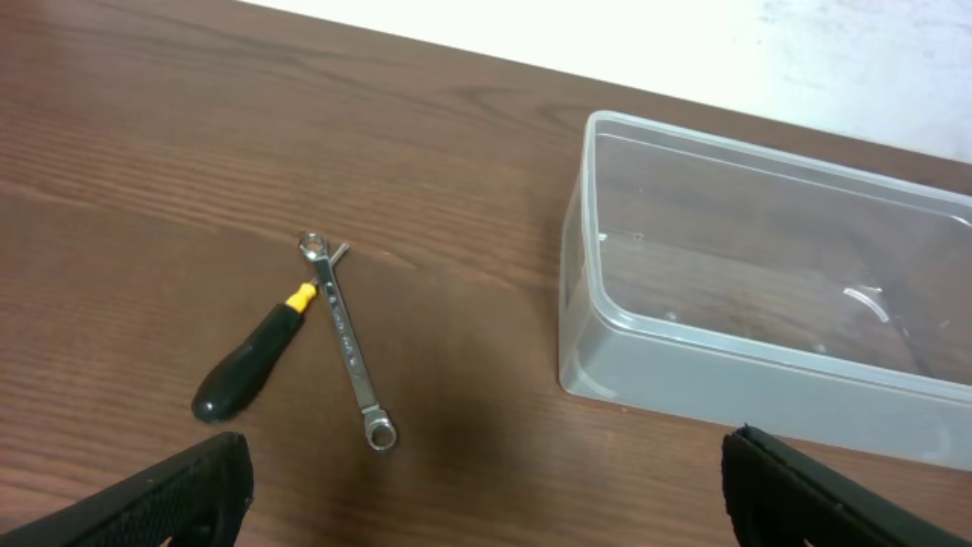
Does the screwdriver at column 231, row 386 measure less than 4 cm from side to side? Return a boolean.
True
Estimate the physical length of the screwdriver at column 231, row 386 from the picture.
8.7 cm end to end.
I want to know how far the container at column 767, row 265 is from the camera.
Roughly 41.8 cm.
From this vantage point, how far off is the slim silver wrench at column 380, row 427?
Around 27.5 cm.
